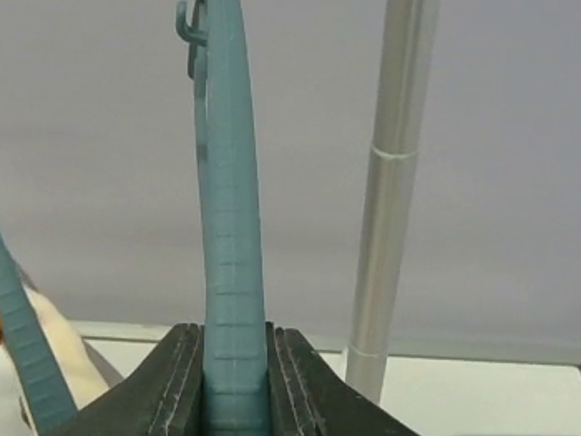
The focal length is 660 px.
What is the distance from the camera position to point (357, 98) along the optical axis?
0.53 metres

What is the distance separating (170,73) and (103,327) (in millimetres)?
319

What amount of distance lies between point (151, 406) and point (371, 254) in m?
0.25

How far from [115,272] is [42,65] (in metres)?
0.24

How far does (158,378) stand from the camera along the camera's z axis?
0.335 ft

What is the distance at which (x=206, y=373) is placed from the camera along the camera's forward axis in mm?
105

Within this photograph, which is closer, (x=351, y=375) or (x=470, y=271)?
(x=351, y=375)

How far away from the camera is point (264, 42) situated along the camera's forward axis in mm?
497

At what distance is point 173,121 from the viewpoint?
0.55m

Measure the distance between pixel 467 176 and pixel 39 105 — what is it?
371mm

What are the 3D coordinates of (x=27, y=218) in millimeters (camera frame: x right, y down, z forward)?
(-258, 0, 622)

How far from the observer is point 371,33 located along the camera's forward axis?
49.3 centimetres

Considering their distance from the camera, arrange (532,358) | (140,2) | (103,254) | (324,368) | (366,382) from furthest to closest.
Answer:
(532,358) > (103,254) > (140,2) > (366,382) > (324,368)

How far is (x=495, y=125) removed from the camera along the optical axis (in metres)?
0.55

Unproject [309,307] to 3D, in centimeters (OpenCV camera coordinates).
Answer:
(1.9, 9.5, 69.0)

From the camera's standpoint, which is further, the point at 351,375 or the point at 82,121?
the point at 82,121

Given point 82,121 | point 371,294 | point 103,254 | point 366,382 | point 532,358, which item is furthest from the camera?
point 532,358

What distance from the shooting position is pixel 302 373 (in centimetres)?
10.5

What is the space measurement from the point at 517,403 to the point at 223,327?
24.35 inches

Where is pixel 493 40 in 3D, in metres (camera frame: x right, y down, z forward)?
(0.148, -0.130, 0.498)

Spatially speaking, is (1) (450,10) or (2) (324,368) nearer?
(2) (324,368)

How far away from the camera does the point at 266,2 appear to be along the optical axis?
1.566 feet

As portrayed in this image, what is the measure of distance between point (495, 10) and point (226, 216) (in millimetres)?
422
